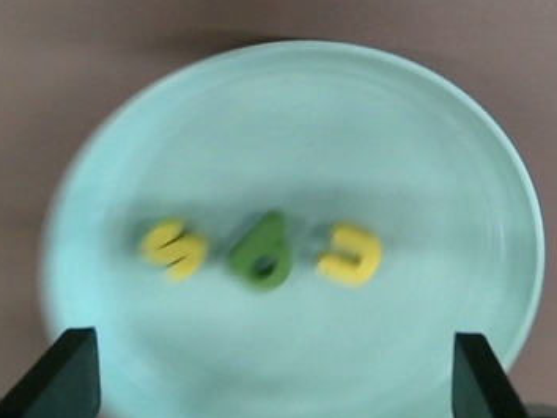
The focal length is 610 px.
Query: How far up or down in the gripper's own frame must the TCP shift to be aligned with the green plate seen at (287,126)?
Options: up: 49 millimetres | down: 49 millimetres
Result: up: 49 millimetres
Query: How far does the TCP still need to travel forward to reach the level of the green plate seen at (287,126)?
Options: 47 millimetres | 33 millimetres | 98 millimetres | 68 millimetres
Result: 98 millimetres
